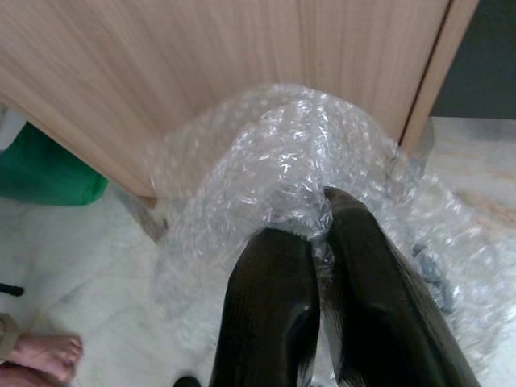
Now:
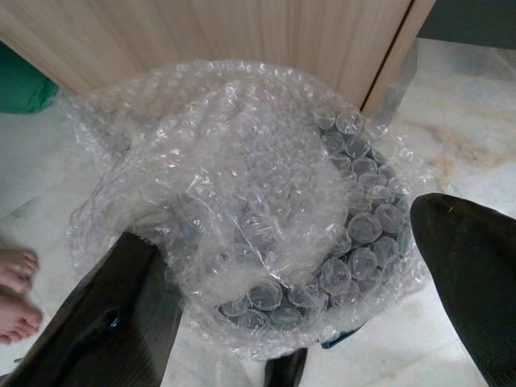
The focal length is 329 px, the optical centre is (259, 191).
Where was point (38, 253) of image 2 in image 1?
[82, 338]
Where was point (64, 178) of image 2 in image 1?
[110, 263]
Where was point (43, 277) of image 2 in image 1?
[87, 364]
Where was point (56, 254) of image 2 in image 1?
[99, 339]
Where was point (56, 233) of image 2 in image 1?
[100, 317]
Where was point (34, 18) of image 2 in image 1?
[100, 132]
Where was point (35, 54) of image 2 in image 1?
[96, 158]
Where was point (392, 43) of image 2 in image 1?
[403, 129]
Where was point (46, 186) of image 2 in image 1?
[93, 271]
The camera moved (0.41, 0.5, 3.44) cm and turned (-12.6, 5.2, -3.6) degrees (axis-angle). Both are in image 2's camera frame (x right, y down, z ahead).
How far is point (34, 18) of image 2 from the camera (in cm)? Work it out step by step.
Same point in image 1: (100, 132)
Lens distortion: small
Corrected for the turn = (100, 132) rotated by (12.6, -5.2, 3.6) degrees = (55, 35)
Parallax in x = 55 - 34 = 21 px
Pixels from centre = 55 - 259 = -204 px
Depth = (focal length · move right - pixels from centre · move ahead) / parallax = (329 · 0.41 - (-204) · 3.44) / 21 = (134.89 - (-701.76)) / 21 = 836.65 / 21 = 39.8 cm
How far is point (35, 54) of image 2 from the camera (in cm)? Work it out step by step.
Same point in image 1: (96, 158)
Lens distortion: small
Corrected for the turn = (96, 158) rotated by (12.6, -5.2, 3.6) degrees = (52, 66)
Parallax in x = 52 - 35 = 17 px
Pixels from centre = 52 - 259 = -207 px
Depth = (focal length · move right - pixels from centre · move ahead) / parallax = (329 · 0.41 - (-207) · 3.44) / 17 = (134.89 - (-712.08)) / 17 = 846.97 / 17 = 49.8 cm
